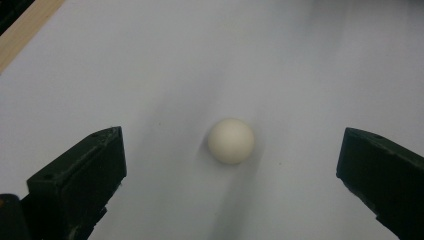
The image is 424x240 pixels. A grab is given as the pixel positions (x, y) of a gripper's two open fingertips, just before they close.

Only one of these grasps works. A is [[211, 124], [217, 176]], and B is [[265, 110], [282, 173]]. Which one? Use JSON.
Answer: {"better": "A", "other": "misses"}

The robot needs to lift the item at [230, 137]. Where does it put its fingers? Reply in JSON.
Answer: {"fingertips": [[199, 150], [265, 144]]}

